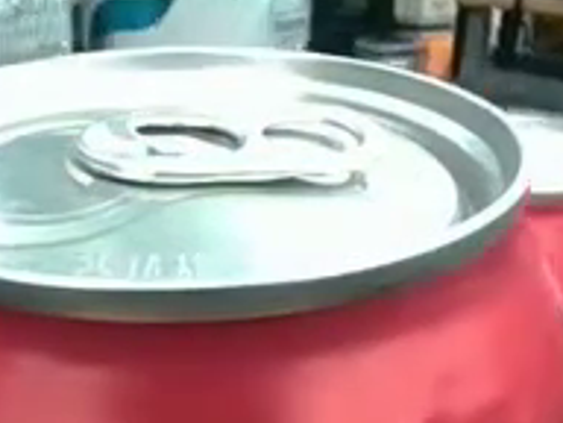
Query: Of point column 145, row 233 and point column 529, row 30, which sits deeper in the scene?
Result: point column 529, row 30
Query: Which is farther out, point column 145, row 380 or point column 394, row 19?
Result: point column 394, row 19
Query: depth from camera for point column 403, row 356
In cm, please. Leave out the unit.
Result: 6.1
